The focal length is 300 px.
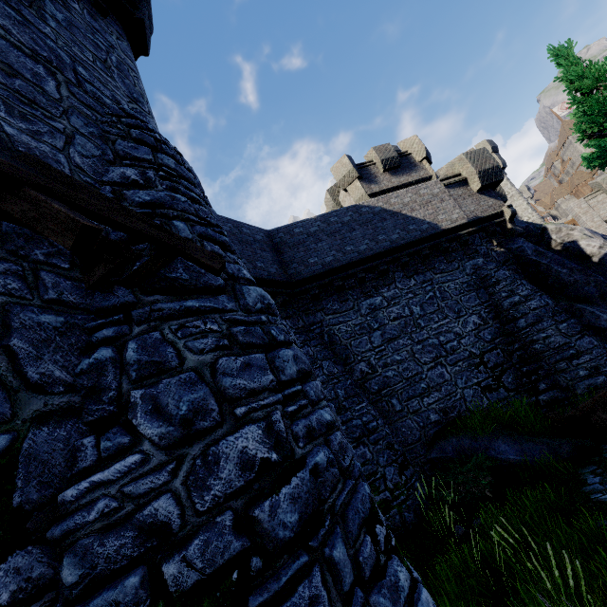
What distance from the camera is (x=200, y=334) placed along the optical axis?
3.11m

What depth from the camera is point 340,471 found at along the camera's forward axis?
139 inches

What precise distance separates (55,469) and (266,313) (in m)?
2.63

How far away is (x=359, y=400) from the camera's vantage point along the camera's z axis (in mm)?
9336

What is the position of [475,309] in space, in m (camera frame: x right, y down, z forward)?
(6.79, 0.24, 11.97)

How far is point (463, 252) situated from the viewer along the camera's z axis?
13.0 m

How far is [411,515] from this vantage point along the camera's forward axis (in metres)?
7.60

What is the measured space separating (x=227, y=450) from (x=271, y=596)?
102 centimetres

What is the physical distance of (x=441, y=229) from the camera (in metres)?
12.8

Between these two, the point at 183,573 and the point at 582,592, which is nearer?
the point at 183,573

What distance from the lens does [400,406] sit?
10352 millimetres

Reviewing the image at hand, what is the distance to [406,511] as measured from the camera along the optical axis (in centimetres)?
761

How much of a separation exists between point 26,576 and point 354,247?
11679mm

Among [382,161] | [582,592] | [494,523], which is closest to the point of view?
[582,592]

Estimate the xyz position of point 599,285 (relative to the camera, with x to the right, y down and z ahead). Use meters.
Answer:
(10.85, -0.64, 11.11)

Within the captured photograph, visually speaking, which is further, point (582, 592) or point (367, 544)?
point (582, 592)

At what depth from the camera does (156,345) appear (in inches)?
115

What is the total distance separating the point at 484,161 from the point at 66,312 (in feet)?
53.5

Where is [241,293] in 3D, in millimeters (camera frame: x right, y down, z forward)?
(-830, -133, 4055)

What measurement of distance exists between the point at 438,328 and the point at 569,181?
7981 centimetres

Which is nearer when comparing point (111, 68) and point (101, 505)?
point (101, 505)

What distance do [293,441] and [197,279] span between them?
2152 millimetres

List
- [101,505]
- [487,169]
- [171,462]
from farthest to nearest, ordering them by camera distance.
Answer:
[487,169]
[171,462]
[101,505]
